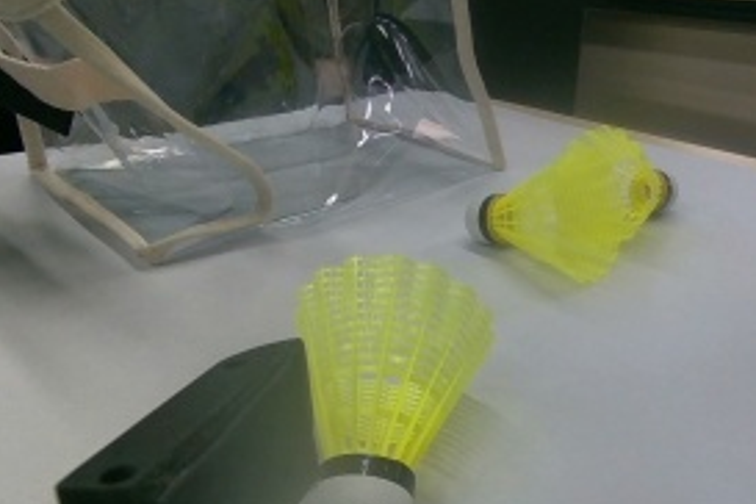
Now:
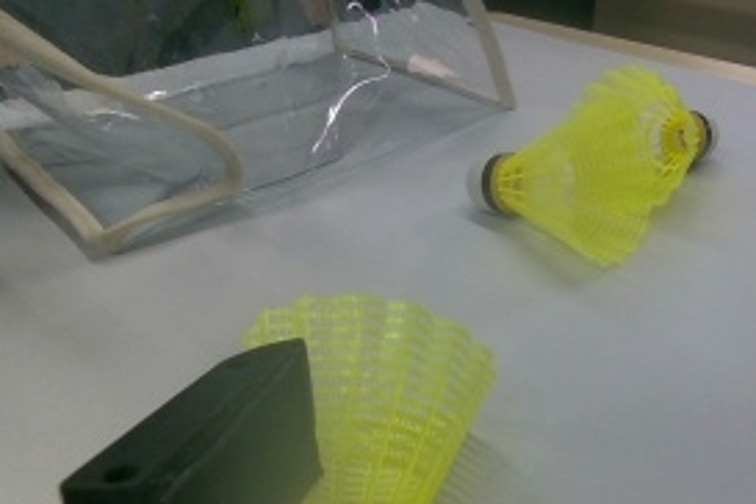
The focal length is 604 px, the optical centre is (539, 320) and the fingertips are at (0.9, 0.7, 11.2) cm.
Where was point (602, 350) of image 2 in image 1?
[580, 343]
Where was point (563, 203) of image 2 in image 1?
[547, 234]
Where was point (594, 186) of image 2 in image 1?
[572, 222]
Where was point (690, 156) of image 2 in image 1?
[654, 205]
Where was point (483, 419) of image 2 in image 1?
[479, 385]
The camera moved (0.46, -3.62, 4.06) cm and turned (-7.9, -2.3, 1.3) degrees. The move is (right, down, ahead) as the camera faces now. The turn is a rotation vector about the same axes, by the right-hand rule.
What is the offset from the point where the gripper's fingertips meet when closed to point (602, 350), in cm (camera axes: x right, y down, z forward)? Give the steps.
Same point in image 1: (580, 343)
Lens distortion: small
Without the rotation = (580, 343) rotated by (7.9, 2.3, -1.3) degrees = (604, 258)
Disparity in y = 258 − 350 = -92 px
Pixels from centre = 258 − 320 = -62 px
Depth = (focal length × move down − pixels from centre × move ahead) / disparity = (604 × (-3.62) − (-62) × 4.06) / (-92) = (-2186.48 − (-251.72)) / (-92) = -1934.76 / (-92) = 21.0 cm
Right of the camera = (x − centre x) × depth / focal length = (602 − 539) × 21.0 / 604 = 2.2 cm
Down from the camera = (y − centre y) × depth / focal length = (350 − 320) × 21.0 / 604 = 1.0 cm
From the fingertips = (right, down, depth) − fingertips = (2.2, 1.0, 21.0) − (0.9, 0.7, 11.2) = (1.3, 0.3, 9.8) cm
Between the fingers? no
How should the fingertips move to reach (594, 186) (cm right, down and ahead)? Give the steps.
Same point in image 1: (572, 222)
Lens distortion: small
Without the rotation = (572, 222) rotated by (7.9, 2.3, -1.3) degrees = (595, 133)
Disparity in y = 133 − 186 = -53 px
Pixels from centre = 133 − 320 = -187 px
Depth = (focal length × move down − pixels from centre × move ahead) / disparity = (604 × (-3.62) − (-187) × 4.06) / (-53) = (-2186.48 − (-759.22)) / (-53) = -1427.26 / (-53) = 26.9 cm
Right of the camera = (x − centre x) × depth / focal length = (594 − 539) × 26.9 / 604 = 2.4 cm
Down from the camera = (y − centre y) × depth / focal length = (186 − 320) × 26.9 / 604 = -6.0 cm
From the fingertips = (right, down, depth) − fingertips = (2.4, -6.0, 26.9) − (0.9, 0.7, 11.2) = (1.5, -6.7, 15.7) cm
Between the fingers? no
